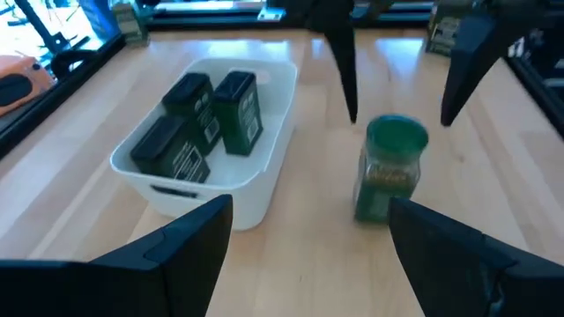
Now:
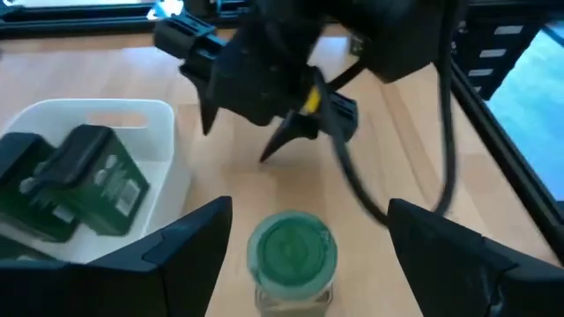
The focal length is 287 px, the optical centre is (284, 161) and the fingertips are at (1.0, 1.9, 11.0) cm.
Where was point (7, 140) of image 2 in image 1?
[187, 77]
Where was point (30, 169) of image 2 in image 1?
[201, 95]
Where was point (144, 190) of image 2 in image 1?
[260, 130]
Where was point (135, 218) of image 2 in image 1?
[253, 148]
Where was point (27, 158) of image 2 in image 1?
[201, 87]
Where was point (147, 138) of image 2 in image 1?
[269, 92]
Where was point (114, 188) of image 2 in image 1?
[248, 118]
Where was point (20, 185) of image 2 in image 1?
[195, 105]
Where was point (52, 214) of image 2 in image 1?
[203, 131]
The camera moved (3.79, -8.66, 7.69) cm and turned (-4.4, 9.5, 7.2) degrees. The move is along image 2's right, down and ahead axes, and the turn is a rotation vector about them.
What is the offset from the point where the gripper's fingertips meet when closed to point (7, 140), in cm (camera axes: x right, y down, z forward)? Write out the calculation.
Match in image 1: (187, 77)
Lens distortion: small
With the camera's turn undone = (187, 77) rotated by (4.4, -9.5, -7.2) degrees = (114, 62)
Shift in x = 114 − 7 = 107 px
Pixels from centre = 114 − 284 = -170 px
Depth = (focal length × move right − pixels from centre × move ahead) / shift = (287 × 3.79 − (-170) × 7.69) / 107 = (1087.73 − (-1307.3)) / 107 = 2395.03 / 107 = 22.4 cm
Right of the camera ≈ -21.9 cm
Down from the camera ≈ -1.7 cm
From the fingertips = (right, down, depth) − fingertips = (-21.9, -1.7, 22.4) − (1.0, 1.9, 11.0) = (-22.9, -3.6, 11.4) cm
Between the fingers? no
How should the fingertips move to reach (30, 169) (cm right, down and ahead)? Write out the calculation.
Match in image 1: (201, 95)
Lens distortion: small
With the camera's turn undone = (201, 95) rotated by (4.4, -9.5, -7.2) degrees = (134, 81)
Shift in x = 134 − 30 = 104 px
Pixels from centre = 134 − 284 = -150 px
Depth = (focal length × move right − pixels from centre × move ahead) / shift = (287 × 3.79 − (-150) × 7.69) / 104 = (1087.73 − (-1153.5)) / 104 = 2241.23 / 104 = 21.6 cm
Right of the camera ≈ -19.5 cm
Down from the camera ≈ 0.6 cm
From the fingertips = (right, down, depth) − fingertips = (-19.5, 0.6, 21.6) − (1.0, 1.9, 11.0) = (-20.5, -1.3, 10.6) cm
Between the fingers? no
